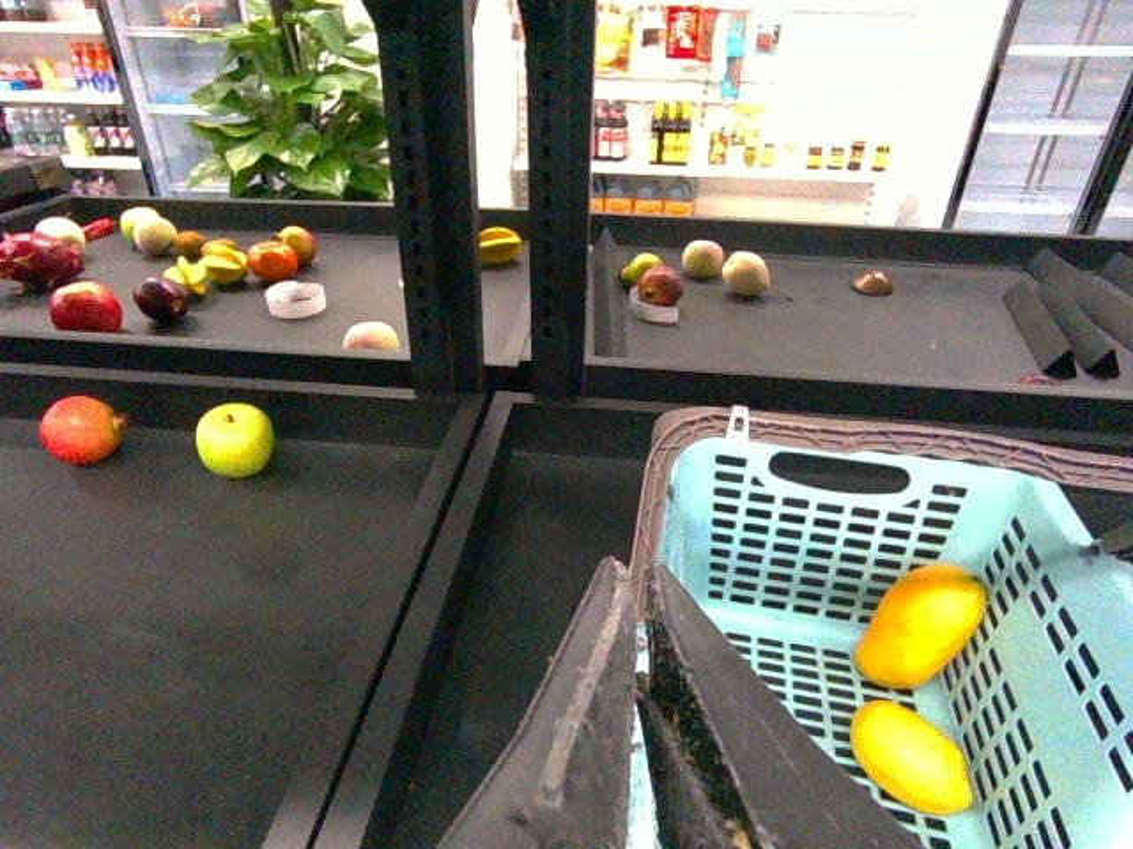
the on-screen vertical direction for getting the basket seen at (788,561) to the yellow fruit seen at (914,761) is down
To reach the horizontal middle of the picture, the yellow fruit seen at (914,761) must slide left.
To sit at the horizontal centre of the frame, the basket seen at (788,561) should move left.
